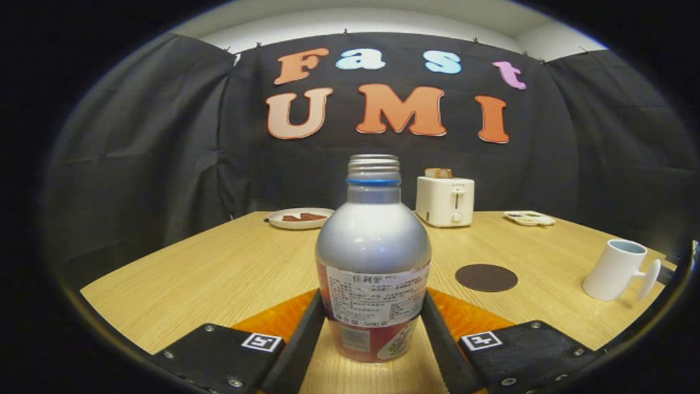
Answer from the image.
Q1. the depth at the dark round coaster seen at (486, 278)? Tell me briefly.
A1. The distance from the camera to the dark round coaster seen at (486, 278) is 29.0 cm.

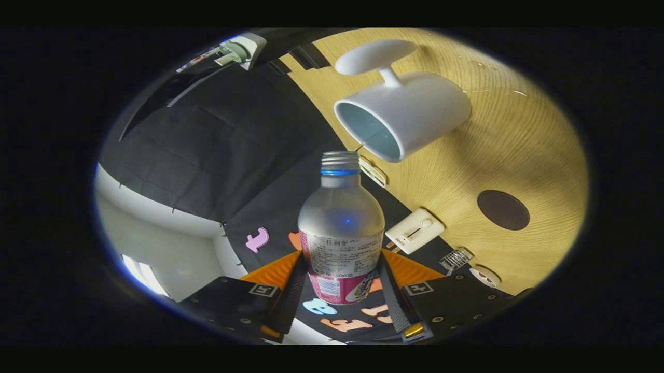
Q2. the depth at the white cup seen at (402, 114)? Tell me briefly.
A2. The distance from the camera to the white cup seen at (402, 114) is 8.4 cm.

